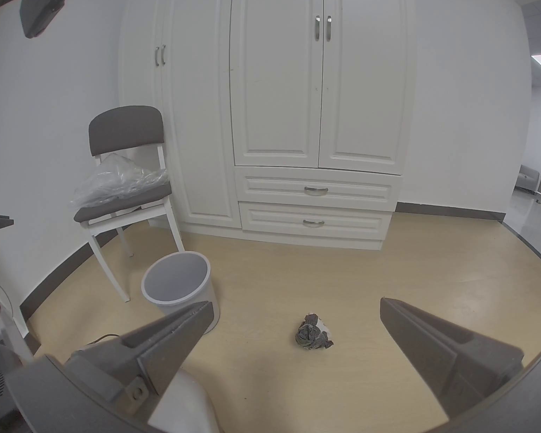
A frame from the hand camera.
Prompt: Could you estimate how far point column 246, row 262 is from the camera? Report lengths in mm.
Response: It's 912 mm away.

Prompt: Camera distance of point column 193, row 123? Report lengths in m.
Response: 0.812 m.

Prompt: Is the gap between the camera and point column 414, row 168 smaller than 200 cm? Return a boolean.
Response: true

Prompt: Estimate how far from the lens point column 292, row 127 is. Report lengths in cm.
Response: I'd say 72.3 cm.

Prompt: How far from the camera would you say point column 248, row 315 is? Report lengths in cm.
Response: About 64.6 cm.

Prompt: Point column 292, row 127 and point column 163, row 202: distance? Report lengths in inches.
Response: About 23.6 in, straight-line.

